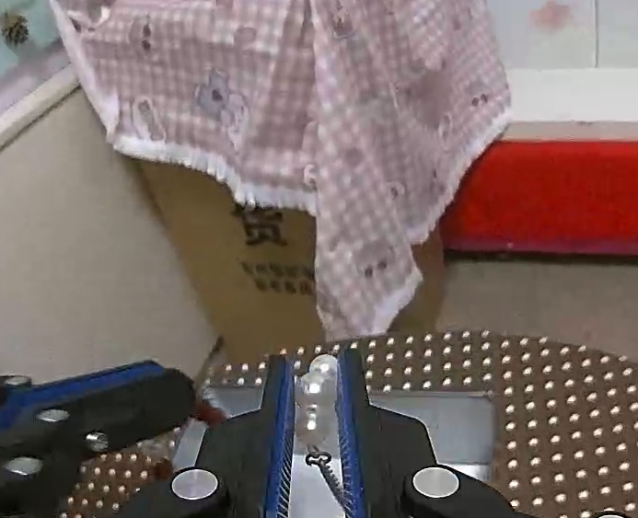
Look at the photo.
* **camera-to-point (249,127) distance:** 78cm
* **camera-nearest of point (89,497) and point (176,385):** point (176,385)
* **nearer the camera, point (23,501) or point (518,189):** point (23,501)
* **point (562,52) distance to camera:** 131cm
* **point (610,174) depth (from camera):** 109cm
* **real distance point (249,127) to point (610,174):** 79cm
